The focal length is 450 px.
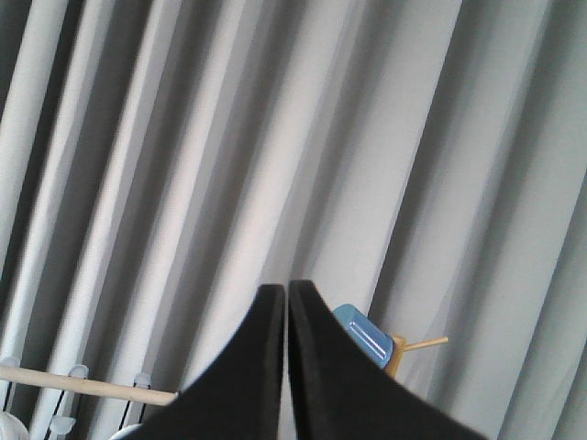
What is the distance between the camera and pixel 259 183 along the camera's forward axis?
0.624 meters

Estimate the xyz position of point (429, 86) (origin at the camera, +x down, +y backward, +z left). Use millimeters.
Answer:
(-163, -652, -196)

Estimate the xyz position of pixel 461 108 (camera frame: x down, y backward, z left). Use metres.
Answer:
(-0.139, -0.689, -0.256)

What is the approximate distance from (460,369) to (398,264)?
0.199m

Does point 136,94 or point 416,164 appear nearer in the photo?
point 136,94

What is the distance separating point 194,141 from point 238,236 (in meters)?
0.142

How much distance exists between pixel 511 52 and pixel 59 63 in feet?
2.057

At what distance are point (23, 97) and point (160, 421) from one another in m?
0.566

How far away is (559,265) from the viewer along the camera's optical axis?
73.1 cm

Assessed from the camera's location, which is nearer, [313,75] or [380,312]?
[313,75]

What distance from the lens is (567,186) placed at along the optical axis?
0.713 metres

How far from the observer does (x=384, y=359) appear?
21.72 inches

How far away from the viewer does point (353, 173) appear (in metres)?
0.658

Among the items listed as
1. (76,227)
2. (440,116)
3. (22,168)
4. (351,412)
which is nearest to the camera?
(351,412)

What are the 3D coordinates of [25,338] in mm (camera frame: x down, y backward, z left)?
(174, -567, 336)

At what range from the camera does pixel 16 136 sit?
52.4 centimetres

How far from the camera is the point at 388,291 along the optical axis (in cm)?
70.5

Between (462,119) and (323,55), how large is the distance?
24.3cm

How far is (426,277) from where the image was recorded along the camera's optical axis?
0.704 metres

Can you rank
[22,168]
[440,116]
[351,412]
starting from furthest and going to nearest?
[440,116] → [22,168] → [351,412]

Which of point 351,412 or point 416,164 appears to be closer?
point 351,412

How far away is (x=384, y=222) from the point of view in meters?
0.652
